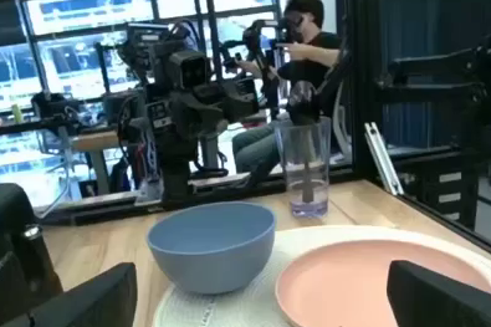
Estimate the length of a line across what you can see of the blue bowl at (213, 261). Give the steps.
Actual size ≈ 13.0 cm
Edges: (151, 253), (273, 244)
Size in pixels = √((273 − 151)² + (253 − 244)²) = 122 px
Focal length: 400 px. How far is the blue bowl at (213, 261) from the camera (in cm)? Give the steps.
Depth = focal length × actual size ÷ size in pixels = 400 × 13.0 ÷ 122 = 42.6 cm
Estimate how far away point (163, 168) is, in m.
0.74
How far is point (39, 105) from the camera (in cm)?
369.1
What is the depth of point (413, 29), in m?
3.17
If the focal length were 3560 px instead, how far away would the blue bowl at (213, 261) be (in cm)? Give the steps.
Depth = focal length × actual size ÷ size in pixels = 3560 × 13.0 ÷ 122 = 379.3 cm
